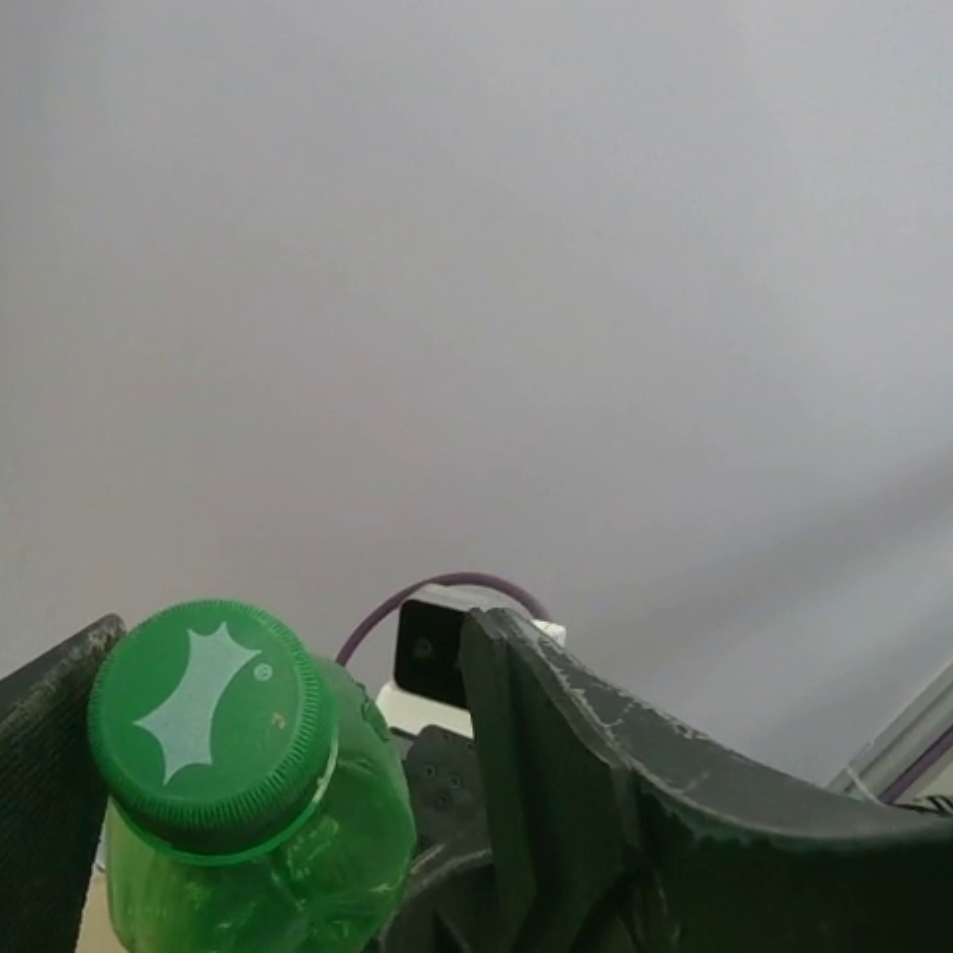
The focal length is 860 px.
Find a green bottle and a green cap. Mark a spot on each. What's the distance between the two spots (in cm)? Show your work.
Green bottle: at (259, 828), depth ≈ 10.5 cm
Green cap: at (211, 715), depth ≈ 10.7 cm
Offset across the image ≈ 1.5 cm
Depth offset = 10.7 - 10.5 = 0.2 cm
Straight-line distance = √(offset across the image² + depth offset²) = √(1.5² + 0.2²) = 1.5 cm
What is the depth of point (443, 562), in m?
0.65
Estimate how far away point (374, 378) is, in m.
0.64
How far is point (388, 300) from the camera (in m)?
0.63
